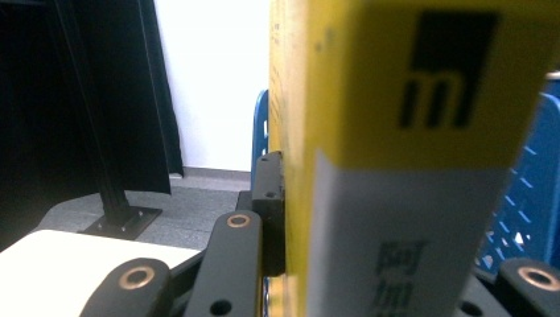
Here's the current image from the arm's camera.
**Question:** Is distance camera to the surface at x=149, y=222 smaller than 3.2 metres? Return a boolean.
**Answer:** true

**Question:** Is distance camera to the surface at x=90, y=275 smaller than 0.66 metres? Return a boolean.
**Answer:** true

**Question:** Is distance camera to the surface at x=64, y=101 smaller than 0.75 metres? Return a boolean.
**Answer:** false

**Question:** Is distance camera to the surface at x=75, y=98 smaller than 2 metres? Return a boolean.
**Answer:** true

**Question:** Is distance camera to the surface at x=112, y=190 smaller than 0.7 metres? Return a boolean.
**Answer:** false

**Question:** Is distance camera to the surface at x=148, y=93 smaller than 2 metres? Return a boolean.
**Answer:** true

